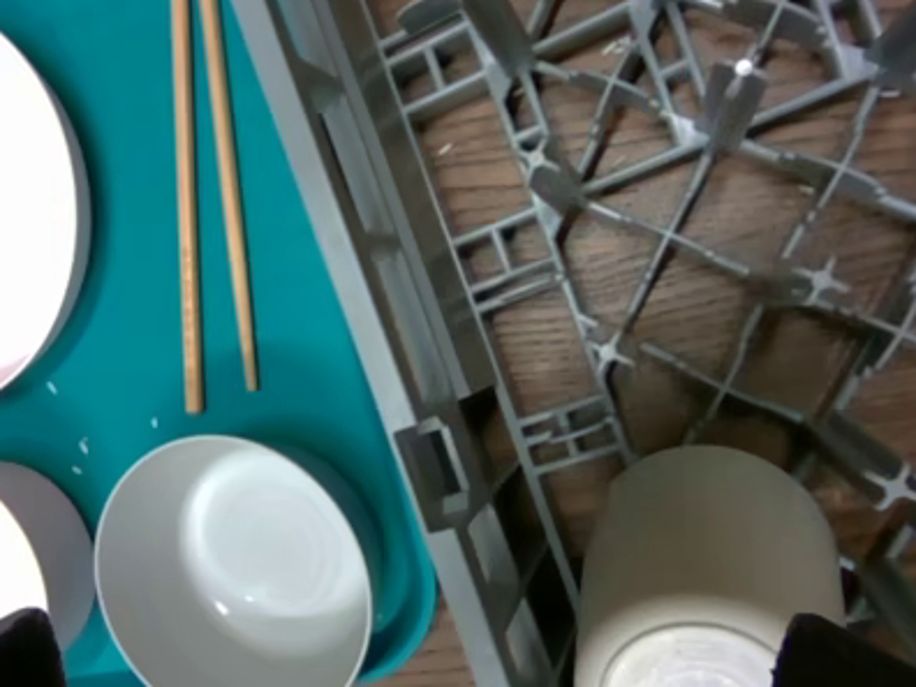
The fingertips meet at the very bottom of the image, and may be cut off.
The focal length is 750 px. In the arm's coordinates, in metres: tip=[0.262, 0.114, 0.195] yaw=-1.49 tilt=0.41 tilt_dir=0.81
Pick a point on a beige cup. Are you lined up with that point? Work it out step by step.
Beige cup: pixel (697, 614)
Where the gripper would land: (562, 412)
Gap right in the picture ≈ 0.040 m
Gap up in the picture ≈ -0.023 m
Picture right, in the arm's axes = (cos(yaw), sin(yaw)) = (cos(-1.49), sin(-1.49)) = (0.081, -0.997)
Picture up, in the arm's axes = (-sin(yaw), cos(yaw)) = (0.997, 0.081)
Move = gap right * picture right + gap up * picture up = 0.040 * (0.081, -0.997) + (-0.023) * (0.997, 0.081) = (-0.020, -0.042) m
New position = tip + move = (0.262, 0.114) + (-0.020, -0.042) = (0.242, 0.072) m
Length of the move = sqrt((-0.020)^2 + (-0.042)^2) = 0.047 m
Lined up (within 0.02 m)? 0.047 >= 0.02, so no
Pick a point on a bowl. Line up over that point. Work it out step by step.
Bowl: pixel (237, 579)
Where the gripper would land: (562, 412)
Gap right in the picture ≈ -0.140 m
Gap up in the picture ≈ -0.084 m
Picture right, in the arm's axes = (cos(yaw), sin(yaw)) = (cos(-1.49), sin(-1.49)) = (0.081, -0.997)
Picture up, in the arm's axes = (-sin(yaw), cos(yaw)) = (0.997, 0.081)
Move = gap right * picture right + gap up * picture up = -0.140 * (0.081, -0.997) + (-0.084) * (0.997, 0.081) = (-0.095, 0.133) m
New position = tip + move = (0.262, 0.114) + (-0.095, 0.133) = (0.167, 0.247) m
Length of the move = sqrt((-0.095)^2 + 0.133^2) = 0.163 m
Lined up before moving (within 0.02 m)? 0.163 >= 0.02, so no
